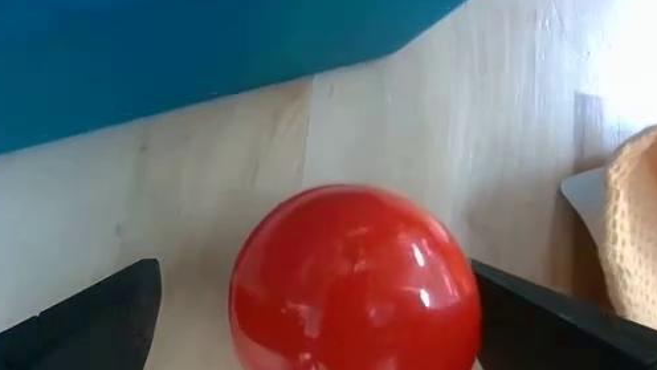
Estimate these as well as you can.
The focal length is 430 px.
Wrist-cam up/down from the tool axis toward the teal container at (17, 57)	up
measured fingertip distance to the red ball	3.0cm
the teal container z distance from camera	6.5cm
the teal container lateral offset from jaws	5.0cm left
